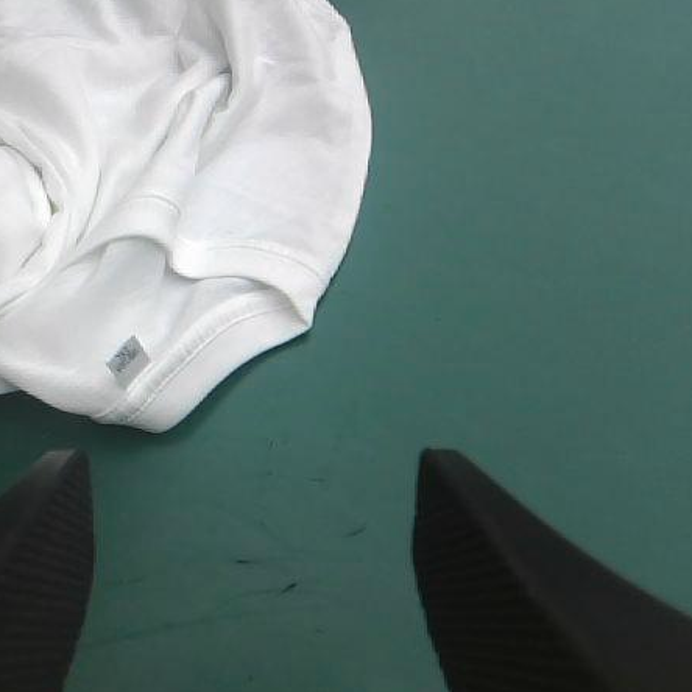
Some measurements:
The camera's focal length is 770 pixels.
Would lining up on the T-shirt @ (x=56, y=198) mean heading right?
No

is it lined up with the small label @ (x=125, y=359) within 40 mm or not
No

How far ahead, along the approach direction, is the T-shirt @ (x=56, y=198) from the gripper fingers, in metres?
0.254

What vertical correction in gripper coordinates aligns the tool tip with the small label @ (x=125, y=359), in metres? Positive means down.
0.062

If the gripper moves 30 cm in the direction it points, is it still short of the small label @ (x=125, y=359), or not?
No

